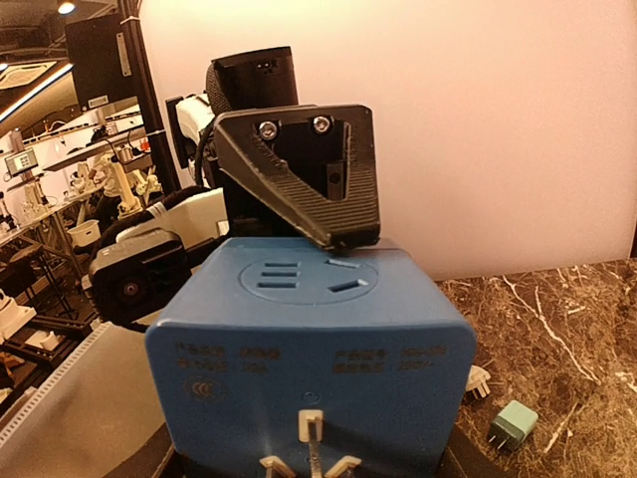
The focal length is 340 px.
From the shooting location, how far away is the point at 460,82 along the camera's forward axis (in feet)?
1.616

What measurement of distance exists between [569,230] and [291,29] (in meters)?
0.655

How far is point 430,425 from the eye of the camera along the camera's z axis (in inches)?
2.40

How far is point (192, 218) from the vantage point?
0.494 feet

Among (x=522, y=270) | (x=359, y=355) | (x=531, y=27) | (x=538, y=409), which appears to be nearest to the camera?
(x=359, y=355)

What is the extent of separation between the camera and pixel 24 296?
231.8 centimetres

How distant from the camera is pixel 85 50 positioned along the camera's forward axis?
1.953 feet

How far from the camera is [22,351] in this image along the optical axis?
564mm

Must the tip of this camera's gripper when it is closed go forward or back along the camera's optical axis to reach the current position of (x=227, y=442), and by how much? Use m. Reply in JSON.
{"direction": "back", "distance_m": 0.032}

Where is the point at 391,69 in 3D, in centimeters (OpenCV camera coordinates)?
(13.7, -28.4, 50.9)

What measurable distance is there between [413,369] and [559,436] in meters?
0.385

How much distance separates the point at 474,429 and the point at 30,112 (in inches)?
222.34

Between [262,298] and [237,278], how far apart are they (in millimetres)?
13

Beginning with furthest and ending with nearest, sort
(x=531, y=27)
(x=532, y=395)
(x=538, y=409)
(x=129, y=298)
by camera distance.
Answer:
(x=531, y=27) → (x=532, y=395) → (x=538, y=409) → (x=129, y=298)

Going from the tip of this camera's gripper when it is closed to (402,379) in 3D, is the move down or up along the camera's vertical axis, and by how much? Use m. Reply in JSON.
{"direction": "up", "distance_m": 0.026}

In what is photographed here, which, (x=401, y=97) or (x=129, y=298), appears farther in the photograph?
(x=401, y=97)

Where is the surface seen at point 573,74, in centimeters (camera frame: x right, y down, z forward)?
(47.1, -29.5, 43.0)

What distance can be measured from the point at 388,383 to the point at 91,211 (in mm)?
3691

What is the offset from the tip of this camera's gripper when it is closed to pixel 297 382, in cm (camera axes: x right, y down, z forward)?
(-0.3, -2.6, -3.6)

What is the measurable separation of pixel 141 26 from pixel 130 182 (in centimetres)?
72.8

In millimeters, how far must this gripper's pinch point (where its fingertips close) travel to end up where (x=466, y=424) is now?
335

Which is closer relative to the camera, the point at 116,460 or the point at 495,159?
the point at 116,460

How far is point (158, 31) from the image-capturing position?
55.1 centimetres

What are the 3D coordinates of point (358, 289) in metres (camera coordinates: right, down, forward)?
(0.010, 0.010, 0.071)

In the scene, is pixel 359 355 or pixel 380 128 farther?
pixel 380 128

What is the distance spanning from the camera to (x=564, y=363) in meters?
0.348

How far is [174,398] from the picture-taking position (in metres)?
0.059
